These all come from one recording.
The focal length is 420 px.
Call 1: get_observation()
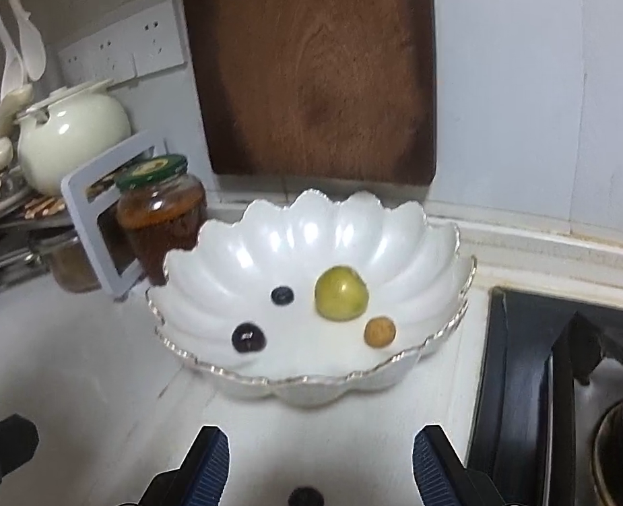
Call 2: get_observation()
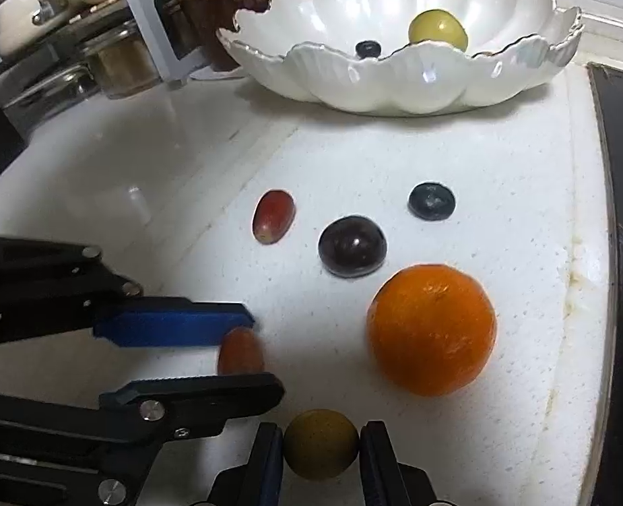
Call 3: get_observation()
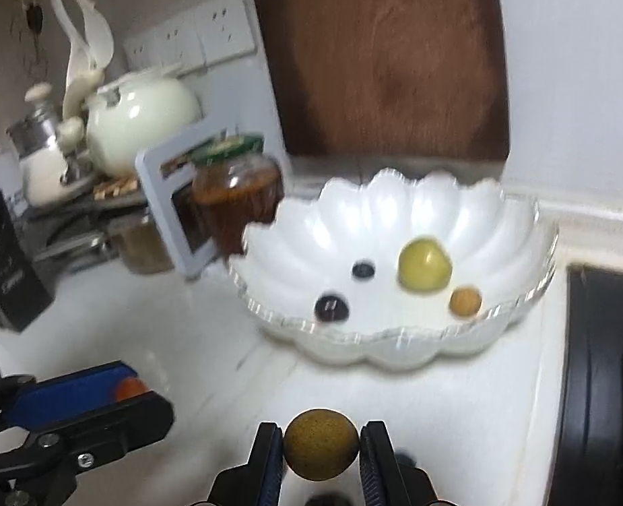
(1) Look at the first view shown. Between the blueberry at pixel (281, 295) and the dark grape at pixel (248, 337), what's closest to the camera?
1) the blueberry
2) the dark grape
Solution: 2) the dark grape
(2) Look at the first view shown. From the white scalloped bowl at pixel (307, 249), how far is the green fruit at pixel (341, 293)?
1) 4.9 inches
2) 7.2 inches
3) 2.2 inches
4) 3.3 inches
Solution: 1) 4.9 inches
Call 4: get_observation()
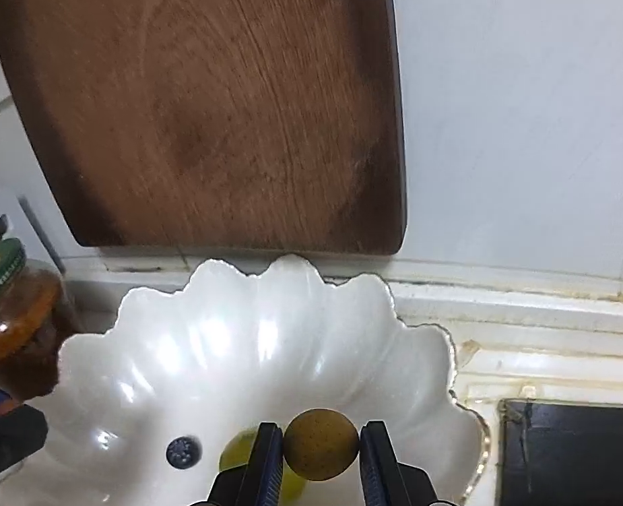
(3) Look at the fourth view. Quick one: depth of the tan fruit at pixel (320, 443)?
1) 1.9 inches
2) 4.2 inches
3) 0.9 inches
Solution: 2) 4.2 inches
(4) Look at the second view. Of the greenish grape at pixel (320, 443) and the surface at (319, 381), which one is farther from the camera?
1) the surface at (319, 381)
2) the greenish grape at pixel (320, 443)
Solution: 1) the surface at (319, 381)
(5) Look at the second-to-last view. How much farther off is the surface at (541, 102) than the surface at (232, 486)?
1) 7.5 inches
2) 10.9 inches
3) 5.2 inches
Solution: 2) 10.9 inches
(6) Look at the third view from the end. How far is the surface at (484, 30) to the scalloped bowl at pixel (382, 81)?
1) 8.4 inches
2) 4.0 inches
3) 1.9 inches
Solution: 1) 8.4 inches
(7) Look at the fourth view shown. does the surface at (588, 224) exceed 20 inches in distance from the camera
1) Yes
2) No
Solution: 2) No
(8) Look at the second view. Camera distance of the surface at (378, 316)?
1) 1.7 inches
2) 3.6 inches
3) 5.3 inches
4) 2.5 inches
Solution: 3) 5.3 inches
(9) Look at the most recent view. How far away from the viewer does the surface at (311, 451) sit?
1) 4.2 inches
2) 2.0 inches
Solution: 1) 4.2 inches
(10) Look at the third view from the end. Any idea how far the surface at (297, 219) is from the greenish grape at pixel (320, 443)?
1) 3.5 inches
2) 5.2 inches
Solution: 2) 5.2 inches
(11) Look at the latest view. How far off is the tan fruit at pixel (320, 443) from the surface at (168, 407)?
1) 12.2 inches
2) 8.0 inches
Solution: 2) 8.0 inches
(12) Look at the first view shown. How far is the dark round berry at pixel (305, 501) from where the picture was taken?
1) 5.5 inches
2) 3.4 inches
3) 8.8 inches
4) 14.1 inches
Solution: 3) 8.8 inches
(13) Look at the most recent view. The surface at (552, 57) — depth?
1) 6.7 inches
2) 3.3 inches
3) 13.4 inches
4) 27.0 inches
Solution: 1) 6.7 inches
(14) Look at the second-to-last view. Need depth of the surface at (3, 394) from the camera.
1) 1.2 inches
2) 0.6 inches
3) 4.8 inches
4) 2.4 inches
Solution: 3) 4.8 inches
